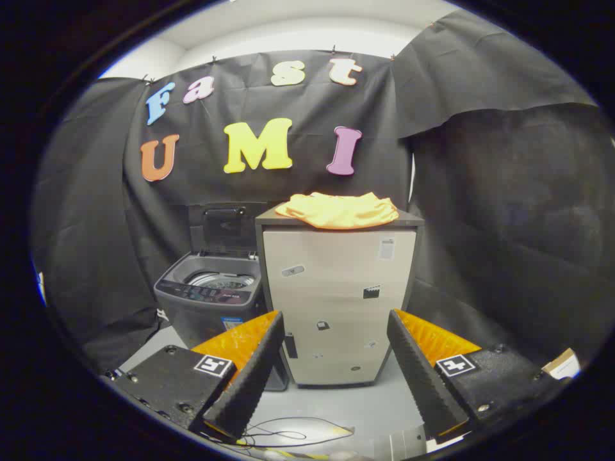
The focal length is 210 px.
How distant is pixel 318,200 from pixel 207,303 (mm)? No need to be exact. -> 453
How distant is pixel 306,309 from pixel 355,273 (mm)? No need to be exact. -> 181
How distant is pixel 483,249 from pixel 429,347 (mm)? No need to be exact. -> 662
1000 mm — is pixel 318,200 closer than that to the camera? Reply YES or NO. -> YES
Give the depth of pixel 207,303 relative to the camera. Answer in mm. No need to be exact. -> 493
